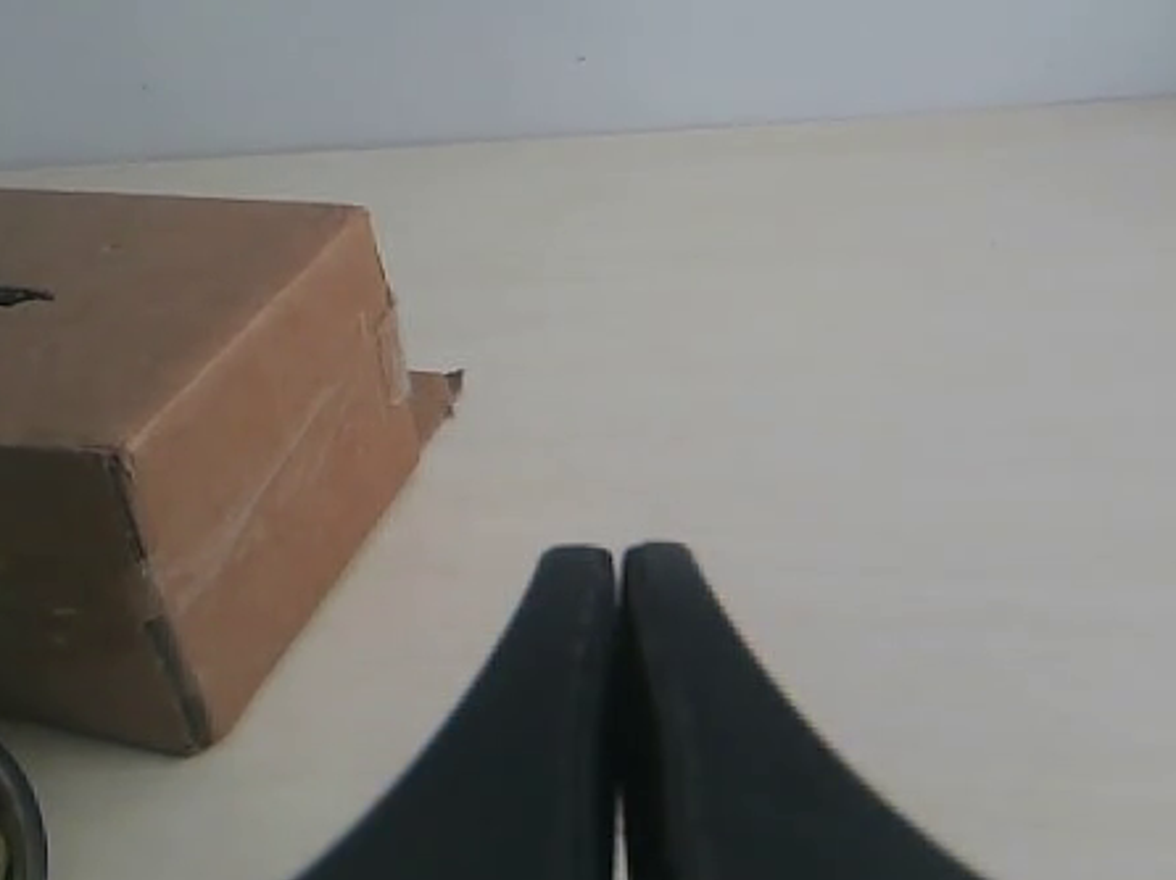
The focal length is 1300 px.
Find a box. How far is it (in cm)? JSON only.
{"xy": [80, 451], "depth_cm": 31.3}
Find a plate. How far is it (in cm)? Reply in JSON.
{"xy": [1, 794], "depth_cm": 33.9}
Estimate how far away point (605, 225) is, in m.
0.608
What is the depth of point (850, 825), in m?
0.073
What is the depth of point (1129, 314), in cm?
49.5
